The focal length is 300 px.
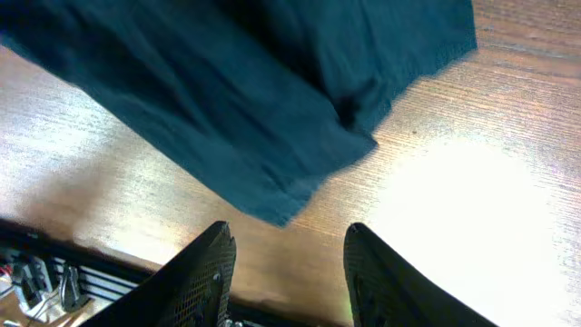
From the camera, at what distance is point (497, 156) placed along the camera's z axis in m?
0.228

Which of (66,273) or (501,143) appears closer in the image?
(501,143)

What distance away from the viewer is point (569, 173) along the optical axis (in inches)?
8.70

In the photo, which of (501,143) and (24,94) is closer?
(501,143)

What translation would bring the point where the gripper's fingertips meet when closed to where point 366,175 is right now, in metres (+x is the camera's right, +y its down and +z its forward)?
(0.069, -0.023, 0.164)

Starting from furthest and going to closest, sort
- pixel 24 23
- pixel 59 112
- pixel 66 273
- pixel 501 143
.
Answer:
pixel 66 273
pixel 59 112
pixel 24 23
pixel 501 143

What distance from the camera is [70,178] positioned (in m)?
0.346

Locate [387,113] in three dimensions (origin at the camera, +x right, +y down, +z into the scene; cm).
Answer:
(7.9, -3.8, 23.3)

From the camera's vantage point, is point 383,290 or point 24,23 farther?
point 24,23

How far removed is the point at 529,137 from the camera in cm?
21.7

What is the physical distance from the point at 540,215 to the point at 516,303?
0.100 meters

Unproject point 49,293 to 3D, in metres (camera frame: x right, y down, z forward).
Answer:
(-0.326, 0.180, 0.399)

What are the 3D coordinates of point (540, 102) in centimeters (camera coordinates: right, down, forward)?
(17.9, -4.3, 20.6)

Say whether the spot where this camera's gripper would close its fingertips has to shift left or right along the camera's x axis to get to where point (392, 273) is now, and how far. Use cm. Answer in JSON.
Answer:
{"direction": "right", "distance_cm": 2.2}

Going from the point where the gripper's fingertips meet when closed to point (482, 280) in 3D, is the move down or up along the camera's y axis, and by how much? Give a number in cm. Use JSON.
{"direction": "down", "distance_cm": 7.6}

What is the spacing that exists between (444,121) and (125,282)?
402 mm

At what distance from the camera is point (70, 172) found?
0.342 meters

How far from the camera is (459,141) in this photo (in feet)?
0.753

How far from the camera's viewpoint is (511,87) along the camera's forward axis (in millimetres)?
207

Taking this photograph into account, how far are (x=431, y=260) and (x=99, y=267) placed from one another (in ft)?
1.307

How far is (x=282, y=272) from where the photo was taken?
33.1 cm

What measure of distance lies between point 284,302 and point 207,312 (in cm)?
30.1

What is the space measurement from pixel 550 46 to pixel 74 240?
53.4 cm

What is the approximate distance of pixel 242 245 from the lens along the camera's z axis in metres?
0.327

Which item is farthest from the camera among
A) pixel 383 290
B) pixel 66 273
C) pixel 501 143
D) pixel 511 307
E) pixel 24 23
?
pixel 66 273

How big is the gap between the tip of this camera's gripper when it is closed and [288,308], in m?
0.294

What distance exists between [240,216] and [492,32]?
264 millimetres
